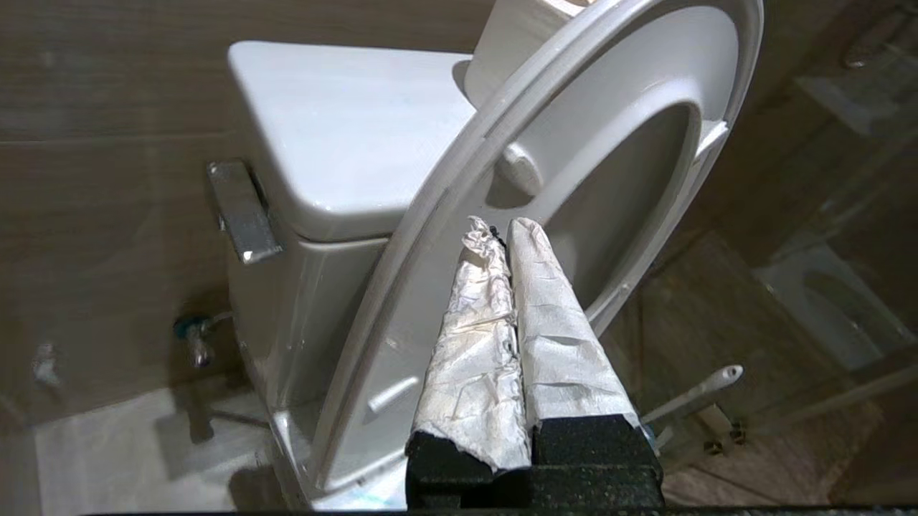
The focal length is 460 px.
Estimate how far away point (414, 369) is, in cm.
35.7
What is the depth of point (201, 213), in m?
0.549
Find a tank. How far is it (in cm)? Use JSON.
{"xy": [344, 135], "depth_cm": 29.9}
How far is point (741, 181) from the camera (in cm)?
77.4
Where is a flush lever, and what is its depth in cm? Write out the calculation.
Location: (241, 211)
Opposite edges: (220, 218), (261, 201)
Size in pixels = sqrt((261 - 220)^2 + (218 - 201)^2) = 44 px
Physical size ≈ 2.7 cm
Depth = focal length * physical size / size in pixels = 460 * 2.7 / 44 = 28.2 cm
